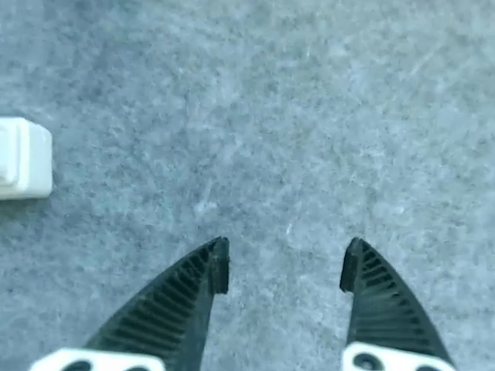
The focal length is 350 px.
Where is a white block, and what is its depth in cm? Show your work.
Pixel: (23, 158)
Edge pixels: (26, 119), (26, 198)
Size in the image = 198 - 119 = 79 px
Physical size ≈ 3.0 cm
Depth = focal length * physical size / size in the image = 350 * 3.0 / 79 = 13.3 cm
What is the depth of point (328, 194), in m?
0.15
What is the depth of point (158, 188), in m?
0.15
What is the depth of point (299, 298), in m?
0.14
